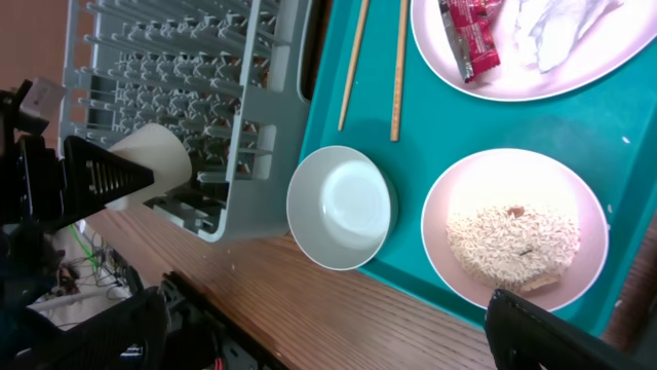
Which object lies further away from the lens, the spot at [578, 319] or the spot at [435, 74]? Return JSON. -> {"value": "spot at [435, 74]"}
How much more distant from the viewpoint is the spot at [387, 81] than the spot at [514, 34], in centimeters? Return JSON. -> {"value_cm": 7.3}
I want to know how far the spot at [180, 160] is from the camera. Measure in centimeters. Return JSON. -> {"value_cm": 35.7}
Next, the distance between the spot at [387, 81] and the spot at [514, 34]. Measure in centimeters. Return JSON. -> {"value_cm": 11.7}
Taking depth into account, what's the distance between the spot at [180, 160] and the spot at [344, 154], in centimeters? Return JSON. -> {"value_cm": 17.7}
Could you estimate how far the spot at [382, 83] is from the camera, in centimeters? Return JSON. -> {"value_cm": 34.4}
